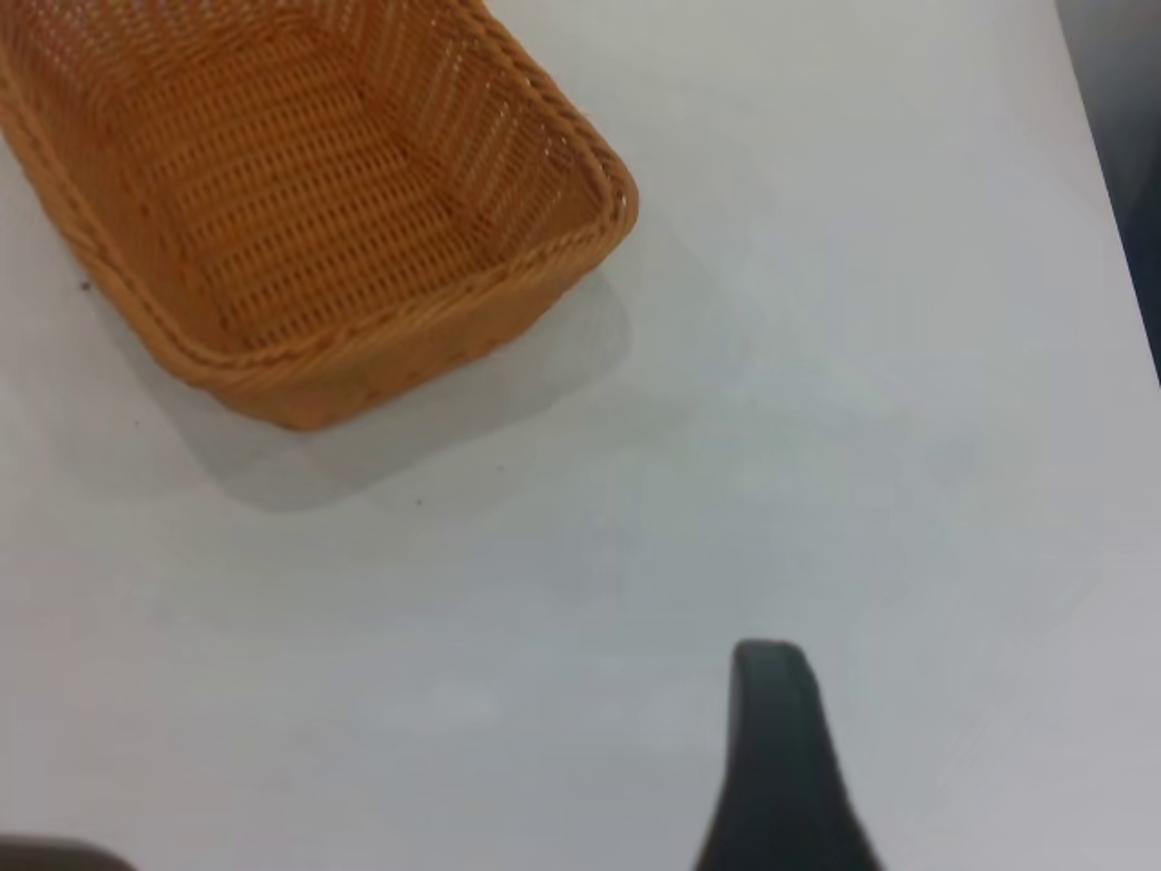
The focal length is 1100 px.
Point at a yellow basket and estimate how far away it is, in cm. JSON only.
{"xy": [309, 202], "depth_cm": 54.1}
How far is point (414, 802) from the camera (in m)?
0.413
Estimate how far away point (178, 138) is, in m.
0.552
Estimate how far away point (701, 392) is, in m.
0.517
